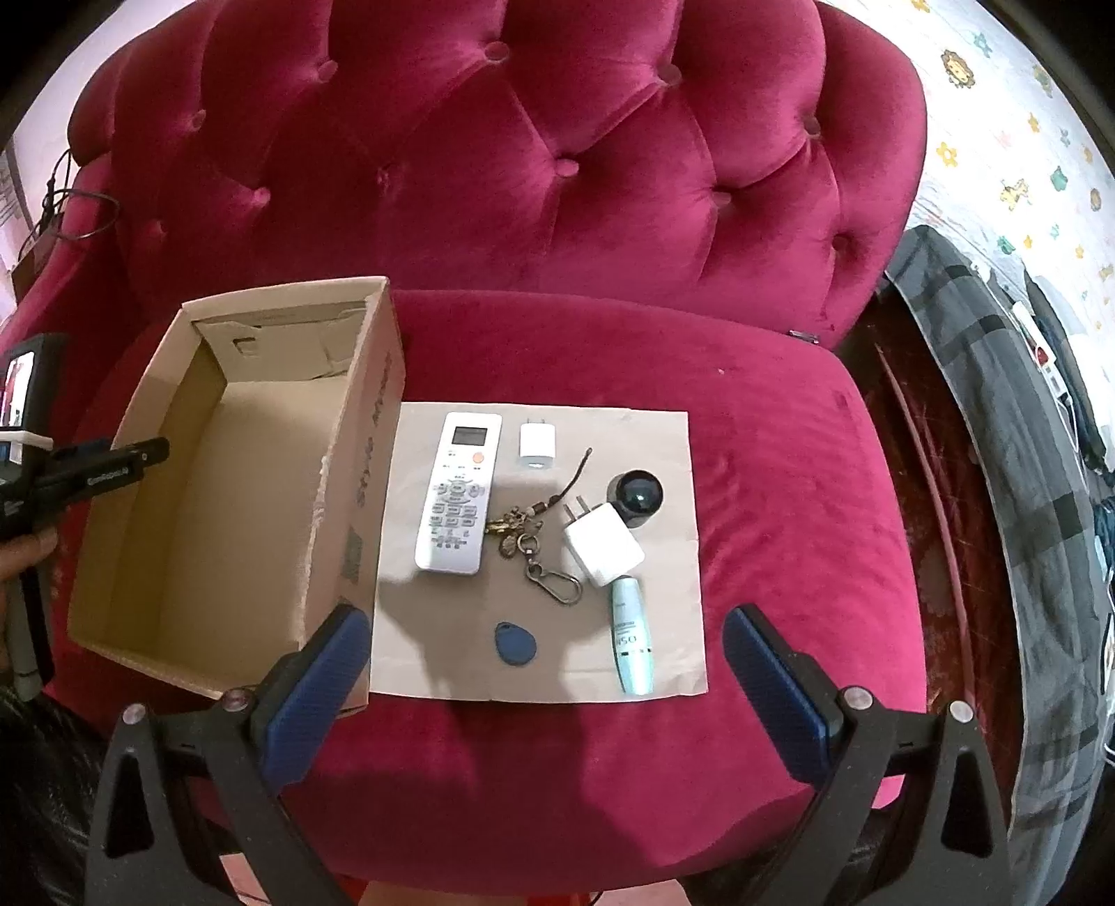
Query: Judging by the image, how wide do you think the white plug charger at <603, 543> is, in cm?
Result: 4.3 cm, roughly.
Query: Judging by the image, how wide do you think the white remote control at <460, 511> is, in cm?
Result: 4.7 cm, roughly.
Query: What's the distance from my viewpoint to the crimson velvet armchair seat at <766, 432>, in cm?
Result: That's 39.7 cm.
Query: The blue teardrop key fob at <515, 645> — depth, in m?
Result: 0.286 m, roughly.
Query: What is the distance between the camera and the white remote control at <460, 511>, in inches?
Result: Roughly 12.1 in.
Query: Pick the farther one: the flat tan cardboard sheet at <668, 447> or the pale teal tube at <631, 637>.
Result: The flat tan cardboard sheet sits farther back.
